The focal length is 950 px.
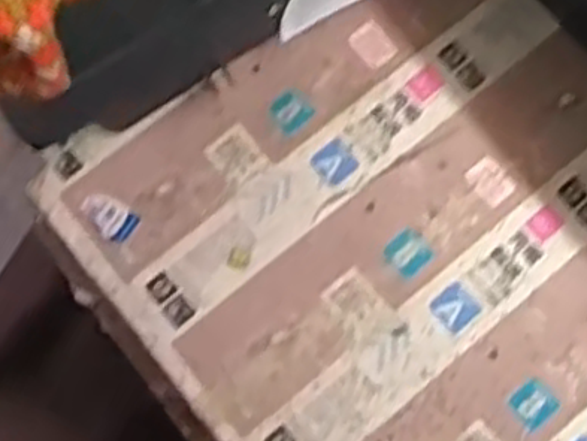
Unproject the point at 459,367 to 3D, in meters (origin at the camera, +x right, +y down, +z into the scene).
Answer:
(0.082, 0.072, 0.469)

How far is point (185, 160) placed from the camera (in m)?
0.495

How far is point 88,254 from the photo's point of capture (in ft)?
1.623

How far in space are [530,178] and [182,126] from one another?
182 millimetres

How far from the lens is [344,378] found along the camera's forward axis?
0.474m

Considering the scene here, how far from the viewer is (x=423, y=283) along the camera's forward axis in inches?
18.80

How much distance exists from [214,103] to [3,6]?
260 mm

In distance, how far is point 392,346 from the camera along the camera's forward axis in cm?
47.3

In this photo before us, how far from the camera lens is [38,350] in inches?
26.46

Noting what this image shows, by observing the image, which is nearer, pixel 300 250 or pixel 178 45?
pixel 178 45

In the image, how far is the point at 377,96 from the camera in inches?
19.33

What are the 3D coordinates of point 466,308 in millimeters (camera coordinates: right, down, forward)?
(87, 44, 472)

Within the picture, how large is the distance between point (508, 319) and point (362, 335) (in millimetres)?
73

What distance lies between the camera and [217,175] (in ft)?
1.616

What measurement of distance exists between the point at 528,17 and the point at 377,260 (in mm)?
153

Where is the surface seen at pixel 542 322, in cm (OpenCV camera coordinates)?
(12.5, 5.1, 46.9)

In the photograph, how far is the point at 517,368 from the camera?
0.466 metres

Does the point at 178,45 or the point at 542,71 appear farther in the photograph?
the point at 542,71

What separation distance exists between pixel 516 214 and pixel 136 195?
0.193 metres

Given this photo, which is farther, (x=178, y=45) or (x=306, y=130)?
(x=306, y=130)

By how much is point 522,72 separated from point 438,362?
0.156 meters
